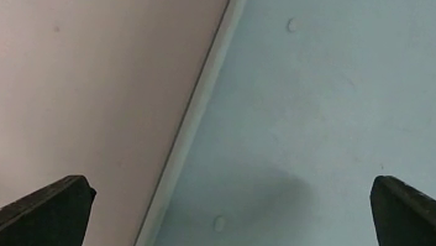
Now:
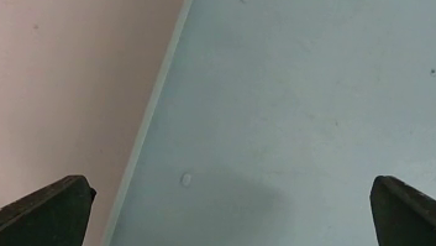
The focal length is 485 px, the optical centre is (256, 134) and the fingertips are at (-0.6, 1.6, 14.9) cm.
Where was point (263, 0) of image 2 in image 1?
[311, 30]
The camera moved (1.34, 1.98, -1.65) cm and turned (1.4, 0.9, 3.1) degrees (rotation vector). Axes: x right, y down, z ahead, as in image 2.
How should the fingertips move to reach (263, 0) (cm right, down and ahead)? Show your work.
Match in image 1: (311, 30)
Lens distortion: small
Without the rotation = (311, 30) rotated by (-1.4, -0.9, -3.1) degrees = (298, 40)
Disparity in y = 40 - 0 = 40 px
Pixels from centre = 40 - 134 = -94 px
Depth = (focal length · move down - pixels from centre · move ahead) / disparity = (485 · 1.98 - (-94) · (-1.65)) / 40 = (960.3 - 155.1) / 40 = 805.2 / 40 = 20.1 cm
Right of the camera = (x - centre x) · depth / focal length = (263 - 256) · 20.1 / 485 = 0.3 cm
Down from the camera = (y - centre y) · depth / focal length = (0 - 134) · 20.1 / 485 = -5.6 cm
Offset = (right, down, depth) - fingertips = (0.3, -5.6, 20.1) - (-0.6, 1.6, 14.9) = (0.9, -7.2, 5.2) cm
Between the fingers? no
